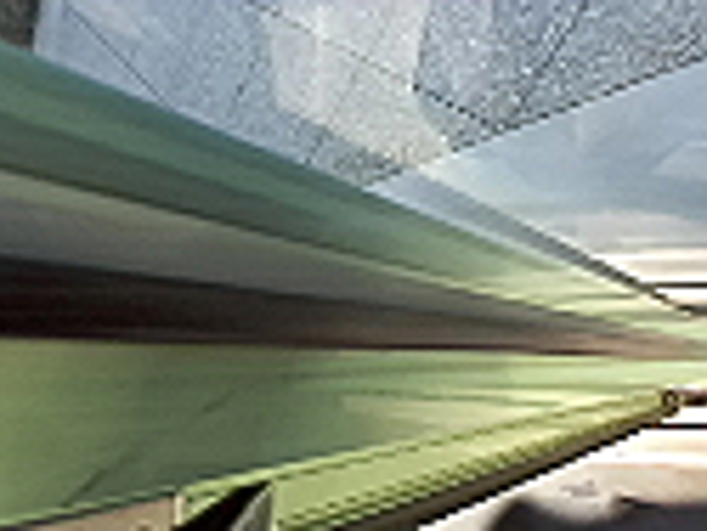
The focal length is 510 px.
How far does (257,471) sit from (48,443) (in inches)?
2.33

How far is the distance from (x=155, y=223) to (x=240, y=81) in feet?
4.18

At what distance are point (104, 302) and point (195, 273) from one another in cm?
2.9

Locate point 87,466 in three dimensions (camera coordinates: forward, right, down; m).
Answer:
(0.126, -0.064, 0.049)

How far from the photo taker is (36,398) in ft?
0.39

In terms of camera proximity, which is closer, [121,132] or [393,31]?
[121,132]

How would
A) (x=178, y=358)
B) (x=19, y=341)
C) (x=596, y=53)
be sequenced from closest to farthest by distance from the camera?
1. (x=19, y=341)
2. (x=178, y=358)
3. (x=596, y=53)

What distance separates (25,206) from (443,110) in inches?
38.67

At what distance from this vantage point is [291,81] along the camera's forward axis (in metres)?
1.23

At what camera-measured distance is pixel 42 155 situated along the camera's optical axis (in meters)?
0.14

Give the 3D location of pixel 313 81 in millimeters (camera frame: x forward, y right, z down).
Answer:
(1193, -91, -428)

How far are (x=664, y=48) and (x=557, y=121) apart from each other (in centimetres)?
19.6

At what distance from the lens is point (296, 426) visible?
0.557ft

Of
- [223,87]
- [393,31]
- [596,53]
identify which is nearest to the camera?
[596,53]

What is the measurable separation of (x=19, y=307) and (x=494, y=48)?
0.99 meters

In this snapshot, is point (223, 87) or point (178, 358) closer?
point (178, 358)

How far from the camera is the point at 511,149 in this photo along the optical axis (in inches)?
37.78

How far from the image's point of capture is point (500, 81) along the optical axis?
0.96 m

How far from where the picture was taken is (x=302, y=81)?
3.970 ft

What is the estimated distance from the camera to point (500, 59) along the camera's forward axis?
0.95 m

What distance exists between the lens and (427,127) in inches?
41.49

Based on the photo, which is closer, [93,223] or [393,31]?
[93,223]

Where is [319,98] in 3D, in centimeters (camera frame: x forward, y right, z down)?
(118.7, -7.8, -38.7)
